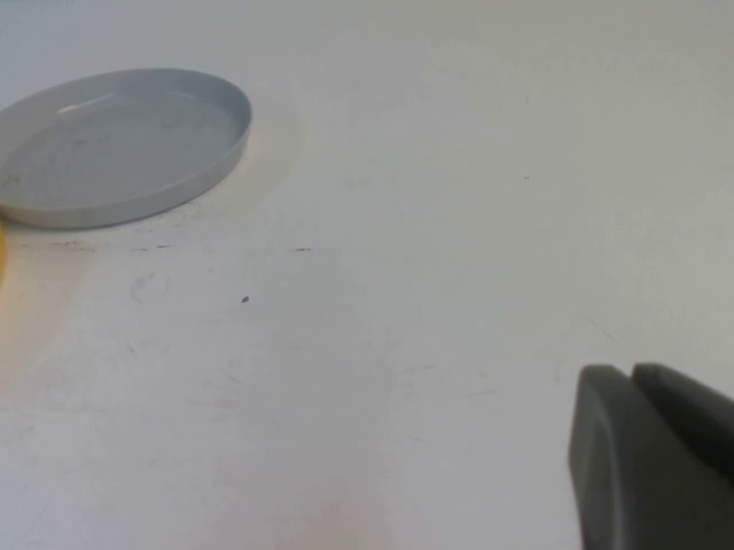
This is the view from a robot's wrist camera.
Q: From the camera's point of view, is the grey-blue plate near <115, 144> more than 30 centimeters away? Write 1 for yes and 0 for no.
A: 1
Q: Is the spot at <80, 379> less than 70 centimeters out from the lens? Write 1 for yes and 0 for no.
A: 1
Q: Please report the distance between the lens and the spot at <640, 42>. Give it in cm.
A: The depth is 52.7 centimeters.
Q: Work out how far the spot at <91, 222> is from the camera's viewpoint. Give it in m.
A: Its depth is about 0.372 meters.
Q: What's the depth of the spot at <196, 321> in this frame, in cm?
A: About 31.9 centimeters.
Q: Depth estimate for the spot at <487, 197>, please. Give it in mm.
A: That's 387 millimeters.
